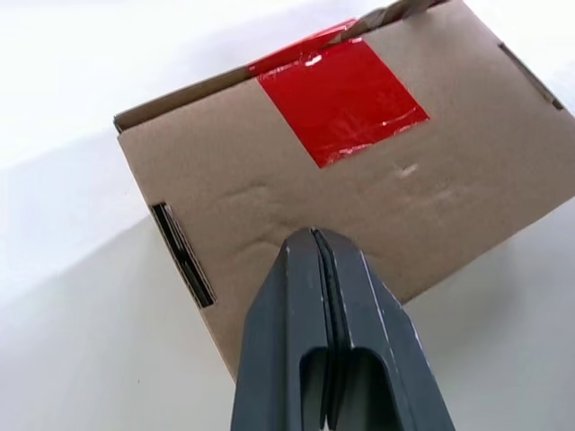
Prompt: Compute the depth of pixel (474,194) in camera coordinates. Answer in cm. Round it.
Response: 11cm

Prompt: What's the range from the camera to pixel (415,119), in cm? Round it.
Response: 12cm

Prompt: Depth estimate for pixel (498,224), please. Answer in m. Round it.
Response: 0.11m

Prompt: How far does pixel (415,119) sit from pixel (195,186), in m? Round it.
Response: 0.08m

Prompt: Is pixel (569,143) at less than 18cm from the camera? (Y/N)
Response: Y

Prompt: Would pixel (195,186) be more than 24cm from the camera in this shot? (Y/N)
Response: N

